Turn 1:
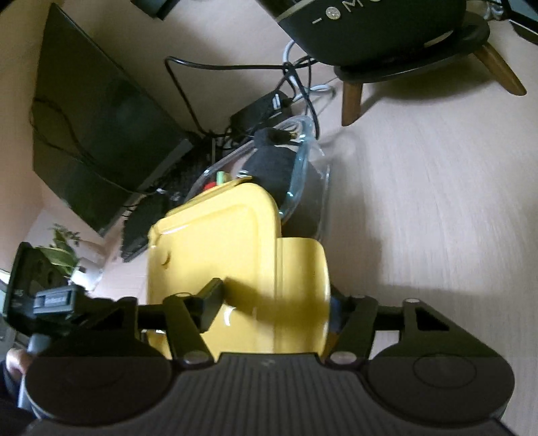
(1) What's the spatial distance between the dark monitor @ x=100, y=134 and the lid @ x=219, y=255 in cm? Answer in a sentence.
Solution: In the real scene, the dark monitor @ x=100, y=134 and the lid @ x=219, y=255 are separated by 42.9 cm, point to point.
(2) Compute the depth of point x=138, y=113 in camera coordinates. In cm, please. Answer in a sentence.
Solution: Seen from the camera, point x=138, y=113 lies at a depth of 32.9 cm.
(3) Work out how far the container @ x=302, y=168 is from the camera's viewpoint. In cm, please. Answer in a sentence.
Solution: The z-distance from the camera to the container @ x=302, y=168 is 17.3 cm.
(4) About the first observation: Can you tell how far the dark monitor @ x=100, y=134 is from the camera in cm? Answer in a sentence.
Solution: The dark monitor @ x=100, y=134 appears at a camera distance of 39.2 cm.
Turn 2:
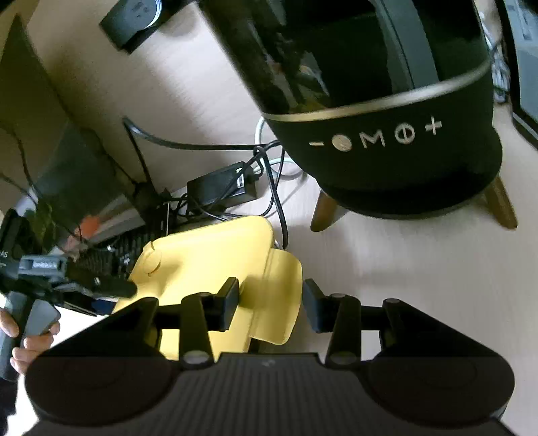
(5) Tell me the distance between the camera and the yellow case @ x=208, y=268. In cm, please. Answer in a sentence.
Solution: From where the picture was taken, the yellow case @ x=208, y=268 is about 19.0 cm away.
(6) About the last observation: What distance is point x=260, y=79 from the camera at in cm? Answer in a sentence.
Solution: The estimated depth of point x=260, y=79 from the camera is 14.3 cm.
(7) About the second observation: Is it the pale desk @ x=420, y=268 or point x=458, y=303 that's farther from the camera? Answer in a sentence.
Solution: Of the pale desk @ x=420, y=268 and point x=458, y=303, the more remote from the camera is the pale desk @ x=420, y=268.
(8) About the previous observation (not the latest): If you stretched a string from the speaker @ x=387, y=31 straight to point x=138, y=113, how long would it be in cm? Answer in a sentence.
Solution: Going straight from the speaker @ x=387, y=31 to point x=138, y=113 covers 35.8 cm.
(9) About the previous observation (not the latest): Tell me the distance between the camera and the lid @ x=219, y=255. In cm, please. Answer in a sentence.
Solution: The lid @ x=219, y=255 is at a depth of 16.0 cm.
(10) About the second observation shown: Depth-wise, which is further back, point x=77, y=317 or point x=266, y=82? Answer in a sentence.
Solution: Checking point x=77, y=317 against point x=266, y=82, the farther from the camera turns out to be point x=77, y=317.
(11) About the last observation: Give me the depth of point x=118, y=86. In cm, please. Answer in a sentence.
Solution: The z-distance from the camera to point x=118, y=86 is 31.9 cm.
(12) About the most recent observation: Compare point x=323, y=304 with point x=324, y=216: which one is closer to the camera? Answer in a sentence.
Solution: Looking at point x=323, y=304 and point x=324, y=216, what sits nearer the lens is point x=323, y=304.
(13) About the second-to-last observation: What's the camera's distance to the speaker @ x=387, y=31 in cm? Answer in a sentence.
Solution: From the lens, the speaker @ x=387, y=31 is about 13.0 cm away.
